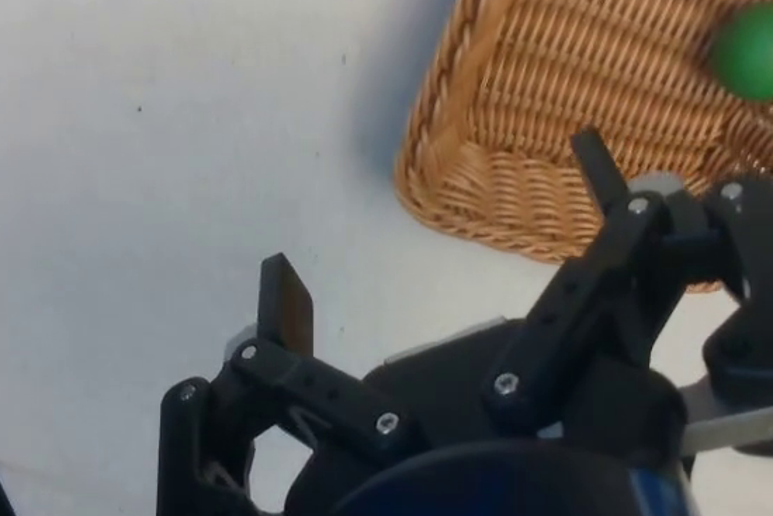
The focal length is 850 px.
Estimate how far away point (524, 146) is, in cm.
45.1
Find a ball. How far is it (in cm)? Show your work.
Pixel: (748, 44)
Opposite edges: (741, 10), (741, 97)
Span in pixels = 97 - 10 = 87 px
True span ≈ 3.8 cm
Distance from the camera = focal length * true span / span in pixels = 850 * 3.8 / 87 = 37.1 cm
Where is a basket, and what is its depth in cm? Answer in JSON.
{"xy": [548, 117], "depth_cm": 43.9}
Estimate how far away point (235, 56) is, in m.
0.440
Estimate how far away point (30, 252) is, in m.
0.532
